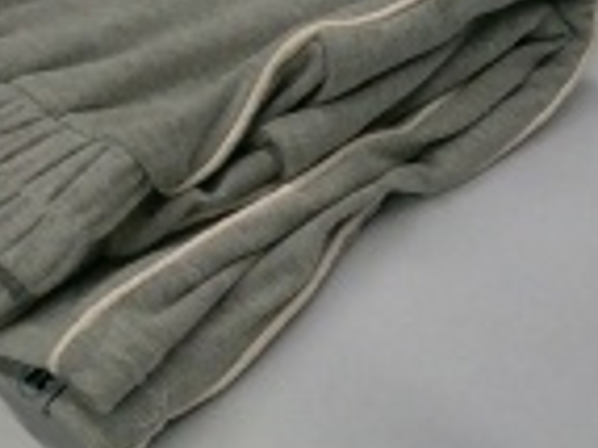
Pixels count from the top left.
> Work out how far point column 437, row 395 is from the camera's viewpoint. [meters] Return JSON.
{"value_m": 0.208}
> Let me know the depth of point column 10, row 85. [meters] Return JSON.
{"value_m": 0.256}
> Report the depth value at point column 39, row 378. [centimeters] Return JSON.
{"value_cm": 20.7}
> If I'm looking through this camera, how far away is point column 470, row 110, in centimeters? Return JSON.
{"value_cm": 24.8}
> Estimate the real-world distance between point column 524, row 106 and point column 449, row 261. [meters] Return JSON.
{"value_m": 0.052}
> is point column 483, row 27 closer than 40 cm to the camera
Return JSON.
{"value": true}
